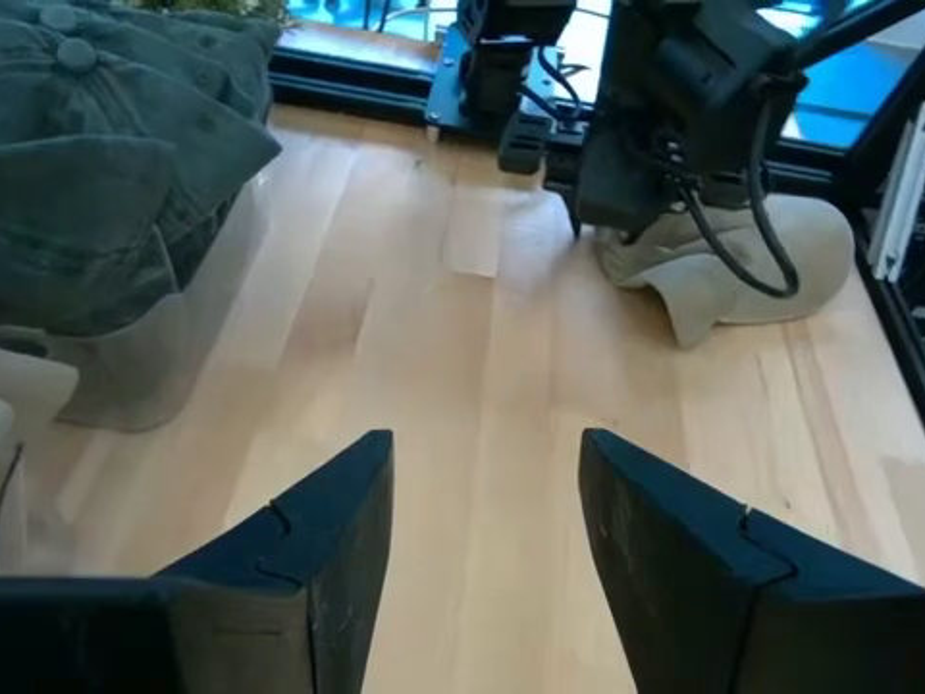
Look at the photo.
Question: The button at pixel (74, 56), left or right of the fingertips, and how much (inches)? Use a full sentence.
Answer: The off-center distance of the button at pixel (74, 56) from the gripper centerline is 7.4 in left.

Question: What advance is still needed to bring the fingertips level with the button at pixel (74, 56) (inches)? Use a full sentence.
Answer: The remaining forward travel before the fingers are even with the button at pixel (74, 56) is 9.4 in.

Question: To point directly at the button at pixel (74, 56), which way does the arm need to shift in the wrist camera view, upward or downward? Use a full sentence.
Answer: To point straight at the button at pixel (74, 56), the robot's hand shifts in its camera picture up.

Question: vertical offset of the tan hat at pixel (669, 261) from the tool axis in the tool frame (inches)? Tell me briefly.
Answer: Shift 1.8 in down.

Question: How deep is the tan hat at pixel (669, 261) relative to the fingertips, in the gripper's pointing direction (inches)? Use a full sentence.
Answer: The gripper's remaining advance to be level with the tan hat at pixel (669, 261) is 15.6 in.

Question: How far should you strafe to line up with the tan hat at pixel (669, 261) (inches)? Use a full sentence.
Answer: Taken left-right from the claw, the tan hat at pixel (669, 261) is located 7.0 in right.

